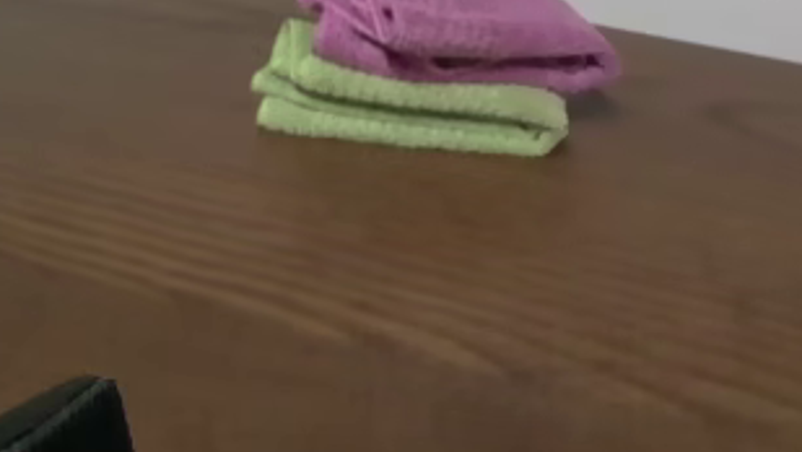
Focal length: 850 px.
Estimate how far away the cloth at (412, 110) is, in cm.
44.5
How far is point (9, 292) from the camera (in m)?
0.326
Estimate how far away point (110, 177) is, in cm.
39.5
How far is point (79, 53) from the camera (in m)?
0.493
